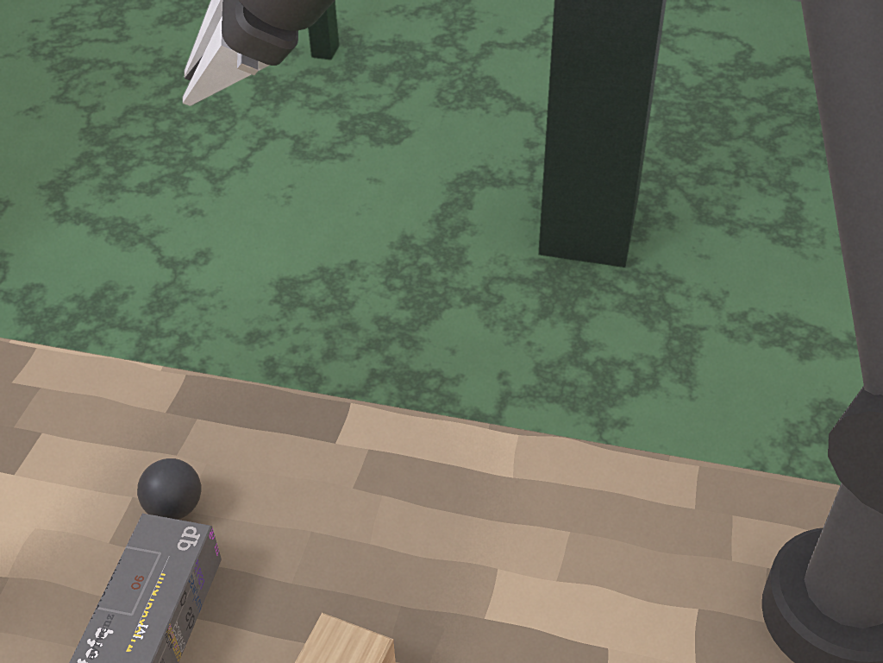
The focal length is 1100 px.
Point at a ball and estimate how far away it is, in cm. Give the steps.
Location: (169, 489)
Endpoints: (138, 482), (200, 493)
Span in pixels = √((200 − 138)² + (493 − 482)²) = 63 px
True span ≈ 3.9 cm
Distance from the camera = focal length × true span ÷ span in pixels = 1100 × 3.9 ÷ 63 = 68.1 cm
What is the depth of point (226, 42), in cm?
68.5
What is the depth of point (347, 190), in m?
2.140
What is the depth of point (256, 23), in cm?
67.6
